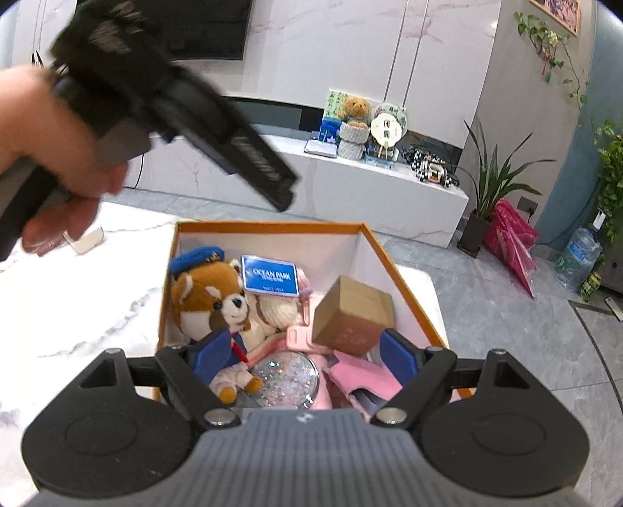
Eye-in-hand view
pixel (359, 433) depth estimate: 50 millimetres
estimated depth of the blue card seen at (271, 279): 279 millimetres
front-most of the brown carton seen at (352, 312), the white marble table seen at (78, 304): the brown carton
viewer distance to the plush red panda seen at (212, 296): 210 millimetres
pixel (160, 468) compared to pixel (199, 168), nearer: pixel (160, 468)
proximity winner pixel (552, 314) vs pixel (523, 401): pixel (523, 401)
depth difference (pixel (215, 256) farther than pixel (94, 185)): 113 millimetres
